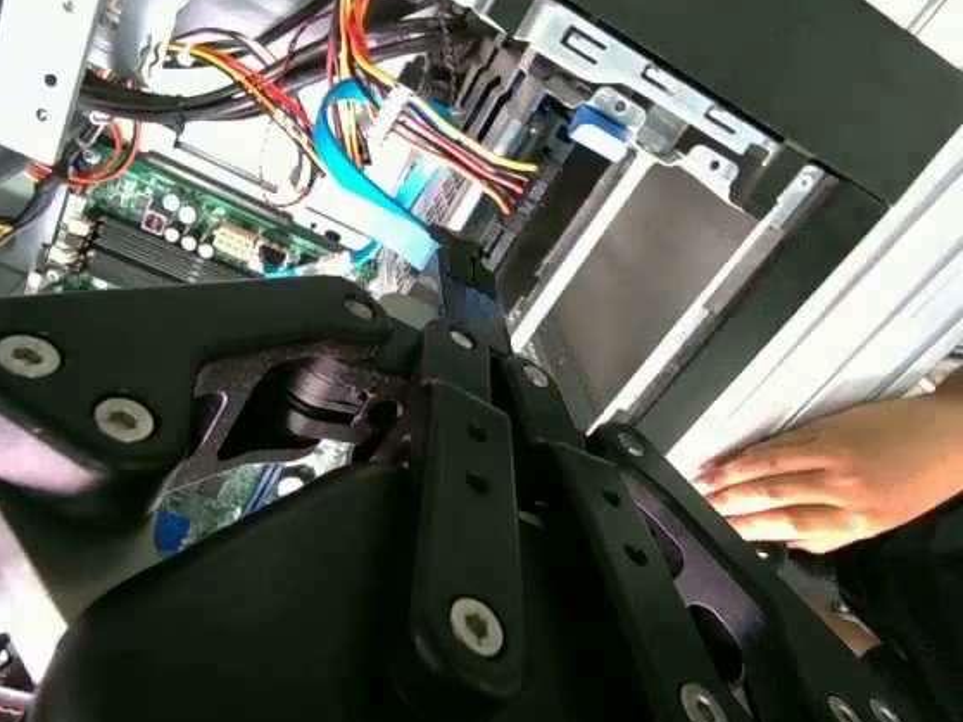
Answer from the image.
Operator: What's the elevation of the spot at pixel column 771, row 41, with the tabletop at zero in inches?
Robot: 6.8 inches
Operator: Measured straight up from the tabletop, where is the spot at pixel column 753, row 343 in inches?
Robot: 6.8 inches
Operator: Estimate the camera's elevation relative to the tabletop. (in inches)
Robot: 13.9 inches
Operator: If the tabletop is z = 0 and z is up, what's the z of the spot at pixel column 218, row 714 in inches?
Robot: 12.6 inches
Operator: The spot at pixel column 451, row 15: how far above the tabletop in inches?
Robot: 2.4 inches
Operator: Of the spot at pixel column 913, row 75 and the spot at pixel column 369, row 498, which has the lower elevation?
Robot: the spot at pixel column 913, row 75
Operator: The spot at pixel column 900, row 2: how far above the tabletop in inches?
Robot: 0.0 inches
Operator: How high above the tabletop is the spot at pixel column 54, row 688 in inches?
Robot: 12.6 inches
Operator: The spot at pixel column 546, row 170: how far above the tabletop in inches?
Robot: 6.1 inches
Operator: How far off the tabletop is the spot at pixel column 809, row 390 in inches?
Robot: 0.0 inches
